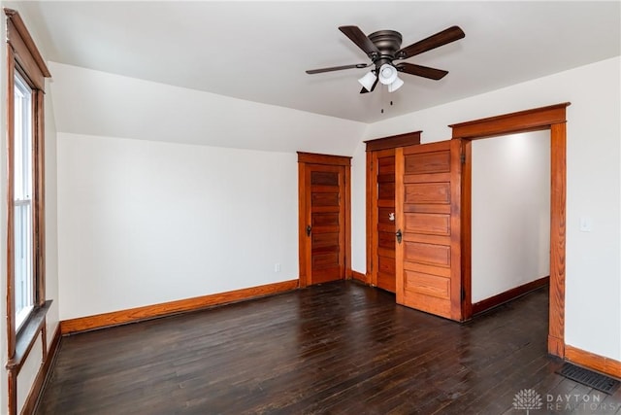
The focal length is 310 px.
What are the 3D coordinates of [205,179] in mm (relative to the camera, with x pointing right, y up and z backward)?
(-1390, 371, -4062)

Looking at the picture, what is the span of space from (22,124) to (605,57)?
4.57 m

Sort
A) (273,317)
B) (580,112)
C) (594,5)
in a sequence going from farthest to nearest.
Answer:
(273,317) → (580,112) → (594,5)

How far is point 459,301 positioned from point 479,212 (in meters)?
1.11

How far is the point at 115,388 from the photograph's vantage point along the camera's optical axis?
2.35 m

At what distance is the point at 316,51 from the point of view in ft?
7.91

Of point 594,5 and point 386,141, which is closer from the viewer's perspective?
point 594,5

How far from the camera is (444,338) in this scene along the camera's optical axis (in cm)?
312

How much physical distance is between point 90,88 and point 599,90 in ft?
14.8

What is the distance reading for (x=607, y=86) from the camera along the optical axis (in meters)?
2.53

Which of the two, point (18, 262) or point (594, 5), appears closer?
point (594, 5)

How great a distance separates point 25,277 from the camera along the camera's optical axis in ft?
7.61

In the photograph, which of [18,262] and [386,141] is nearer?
[18,262]

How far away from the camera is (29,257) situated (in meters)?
2.37

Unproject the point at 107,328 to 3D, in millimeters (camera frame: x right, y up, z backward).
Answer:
(-2249, -1331, -3404)

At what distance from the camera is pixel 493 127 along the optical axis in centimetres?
322

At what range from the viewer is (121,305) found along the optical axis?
3.52 m

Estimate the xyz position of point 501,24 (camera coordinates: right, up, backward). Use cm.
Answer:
(126, 121, -204)

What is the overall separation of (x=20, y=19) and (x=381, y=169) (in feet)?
13.5

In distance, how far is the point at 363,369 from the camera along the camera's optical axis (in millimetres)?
2559

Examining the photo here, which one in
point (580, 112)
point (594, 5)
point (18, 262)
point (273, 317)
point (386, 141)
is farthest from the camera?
point (386, 141)

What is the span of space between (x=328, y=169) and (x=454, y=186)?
7.00 feet

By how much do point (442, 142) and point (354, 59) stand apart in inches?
66.3
